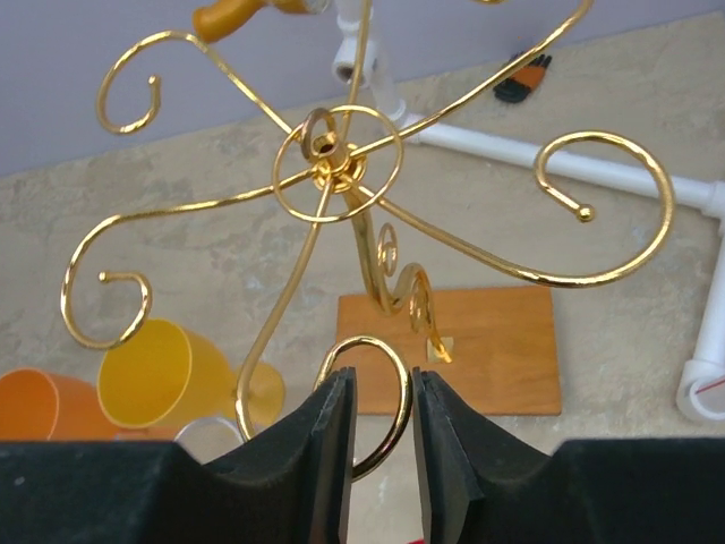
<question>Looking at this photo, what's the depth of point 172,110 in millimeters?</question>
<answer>Roughly 653mm.</answer>
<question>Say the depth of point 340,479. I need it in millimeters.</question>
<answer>Roughly 111mm.</answer>
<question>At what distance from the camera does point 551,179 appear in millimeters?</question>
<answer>Roughly 516mm.</answer>
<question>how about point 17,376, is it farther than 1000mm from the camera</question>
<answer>No.</answer>
